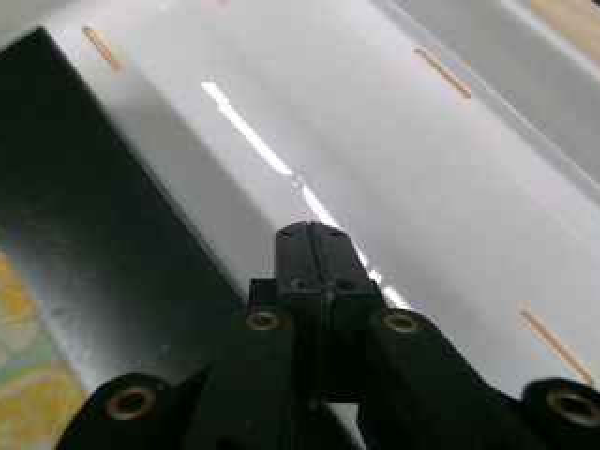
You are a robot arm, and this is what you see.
**Question:** Is the gap between the camera and the black bar at (x=75, y=225) smaller than 21 centimeters?
**Answer:** Yes.

**Question:** At what distance from the camera does the surface at (x=565, y=175) appear?
**Answer:** Approx. 18.5 centimeters.

**Question:** How far off is the white tray floor at (x=450, y=188) from whoever took this picture?
**Answer:** Approx. 18.2 centimeters.

**Question:** How much is the distance from the surface at (x=372, y=210) to the black bar at (x=75, y=225)?
**Answer:** Approx. 11.5 centimeters.

**Question:** what is the distance from camera to the surface at (x=158, y=167) minus the distance to the surface at (x=21, y=351)
**Answer:** Approx. 4.9 centimeters.

